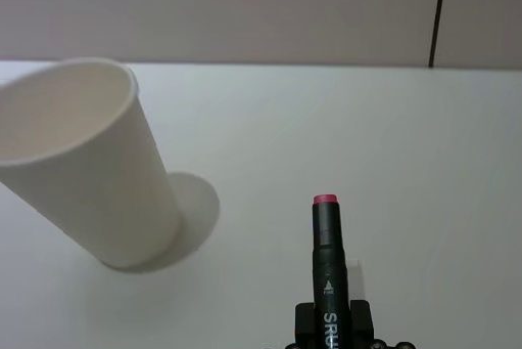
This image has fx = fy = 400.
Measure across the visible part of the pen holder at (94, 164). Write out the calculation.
Physical size ≈ 12.7 cm
Edge pixels: (46, 69), (114, 267)
Size in pixels = √((114 − 46)² + (267 − 69)²) = 209 px
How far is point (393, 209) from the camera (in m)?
0.282
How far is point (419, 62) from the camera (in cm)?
39.0
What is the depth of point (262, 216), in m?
0.288
